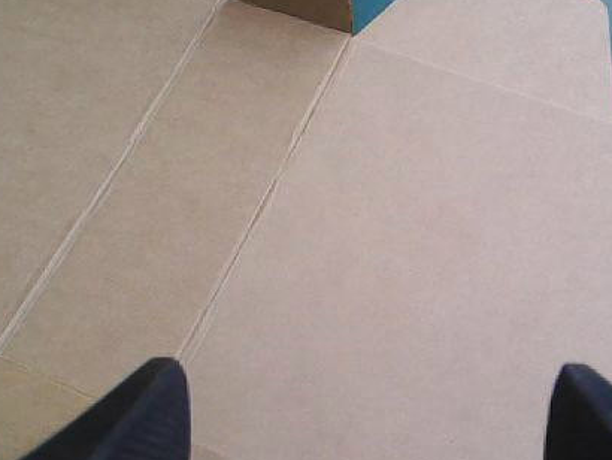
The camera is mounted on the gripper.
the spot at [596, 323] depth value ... 40.6 cm
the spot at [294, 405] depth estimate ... 40.5 cm
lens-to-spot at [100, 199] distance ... 46.6 cm
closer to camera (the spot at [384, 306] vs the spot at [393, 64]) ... the spot at [384, 306]
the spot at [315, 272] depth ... 43.4 cm
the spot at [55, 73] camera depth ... 50.8 cm
